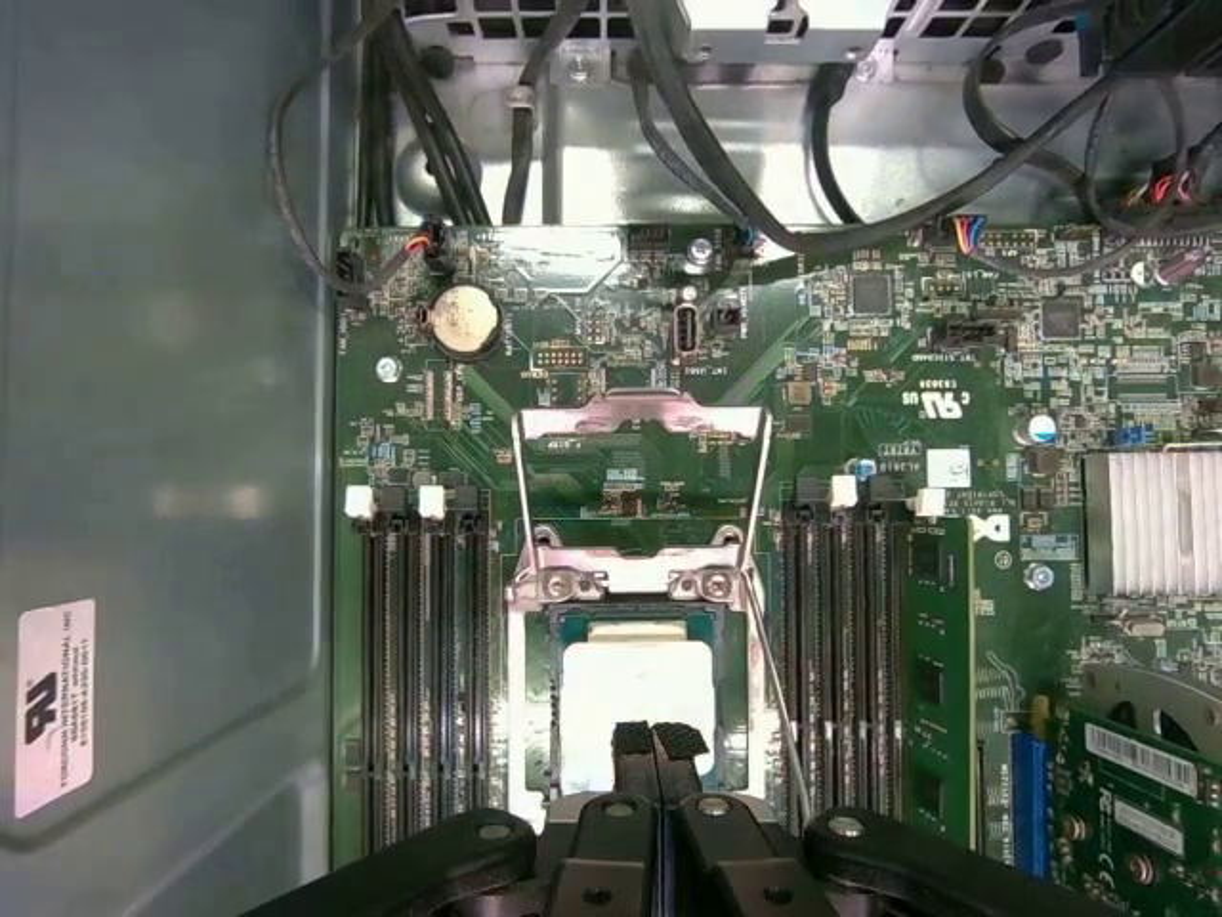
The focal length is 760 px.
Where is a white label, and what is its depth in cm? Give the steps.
Pixel: (58, 660)
Edges: (53, 800), (57, 607)
Size in the image = sqrt((57 - 53)**2 + (800 - 607)**2) = 193 px
Real size ~ 3.0 cm
Depth = focal length * real size / size in the image = 760 * 3.0 / 193 = 11.8 cm
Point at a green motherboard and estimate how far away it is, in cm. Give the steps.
Pixel: (739, 434)
Edges: (337, 556), (1099, 574)
Size in the image = sqrt((1099 - 337)**2 + (574 - 556)**2) = 762 px
Real size ~ 22.7 cm
Depth = focal length * real size / size in the image = 760 * 22.7 / 762 = 22.6 cm
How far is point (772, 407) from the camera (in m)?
0.228
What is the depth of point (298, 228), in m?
0.194
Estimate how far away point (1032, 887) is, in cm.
8.6
